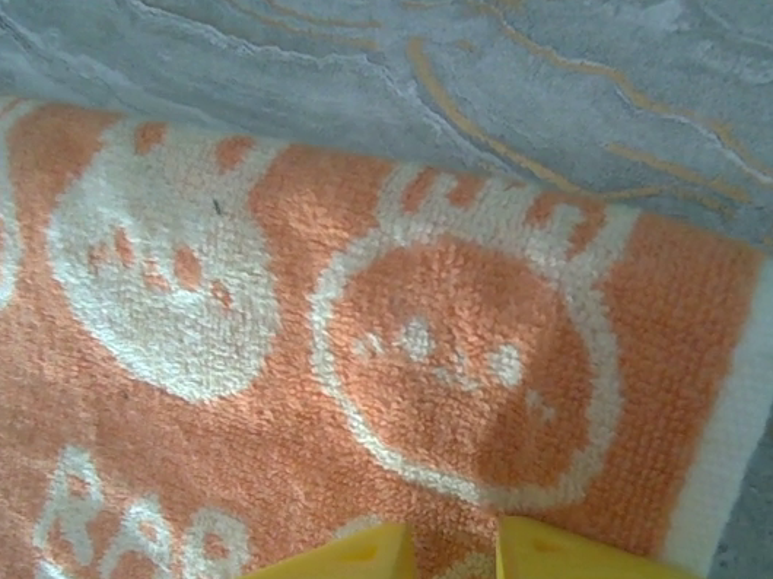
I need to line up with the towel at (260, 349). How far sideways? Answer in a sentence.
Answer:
My estimate is 0.034 m to the left.
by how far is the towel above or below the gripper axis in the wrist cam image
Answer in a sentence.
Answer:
You need 0.027 m up.
